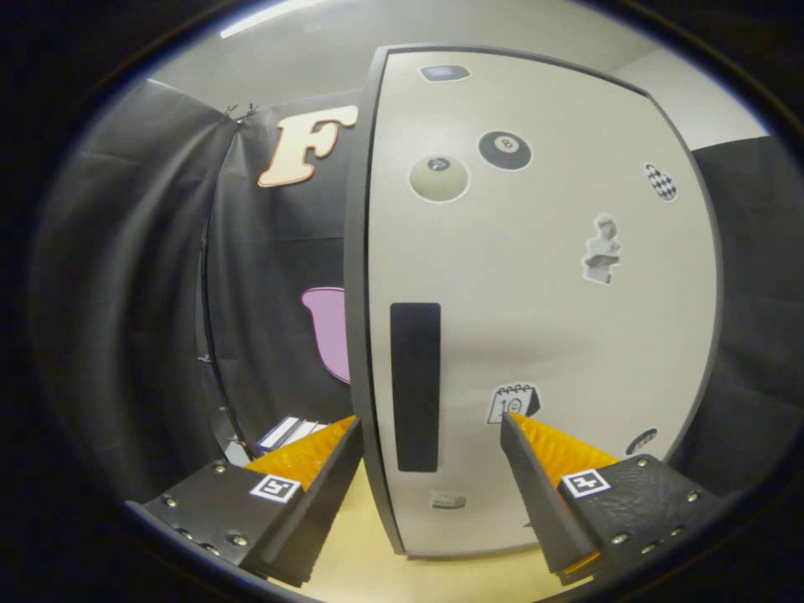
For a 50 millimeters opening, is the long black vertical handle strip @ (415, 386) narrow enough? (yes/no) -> yes
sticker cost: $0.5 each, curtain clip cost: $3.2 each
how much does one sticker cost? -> One sticker costs $0.5.
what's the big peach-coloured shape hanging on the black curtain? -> It's a cutout of the letter F.
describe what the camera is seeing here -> A fisheye view of a two-jaw gripper with orange inner parts in front of a pale, dark-edged panel covered in stickers, with black curtains and wall decorations behind.
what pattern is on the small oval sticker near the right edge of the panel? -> It has a dark and white checkered pattern.
